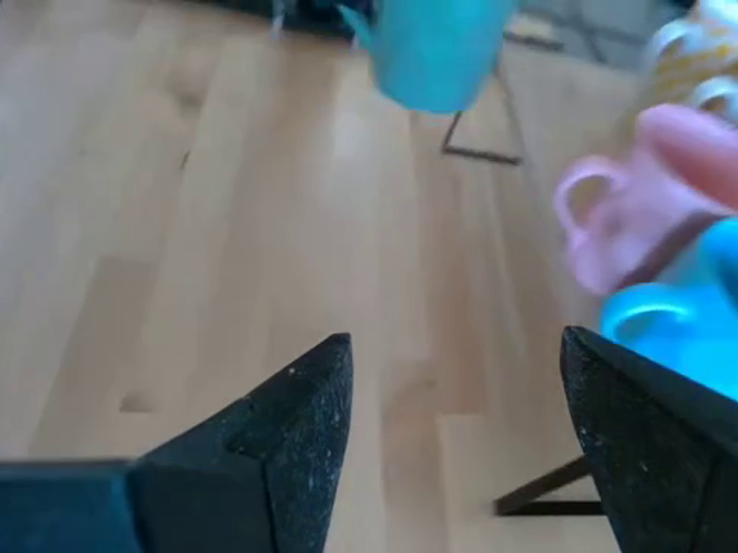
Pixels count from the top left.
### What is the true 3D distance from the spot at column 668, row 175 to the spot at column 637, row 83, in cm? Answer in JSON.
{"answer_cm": 32.3}

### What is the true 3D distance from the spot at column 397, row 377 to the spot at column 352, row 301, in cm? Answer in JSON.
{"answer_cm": 7.9}

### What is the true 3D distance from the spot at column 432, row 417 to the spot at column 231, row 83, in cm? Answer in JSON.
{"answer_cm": 43.2}

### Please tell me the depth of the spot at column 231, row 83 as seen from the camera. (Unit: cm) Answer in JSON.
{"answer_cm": 58.1}

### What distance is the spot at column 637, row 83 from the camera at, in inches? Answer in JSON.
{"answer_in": 19.6}

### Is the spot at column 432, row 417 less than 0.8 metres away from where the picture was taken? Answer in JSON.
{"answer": true}

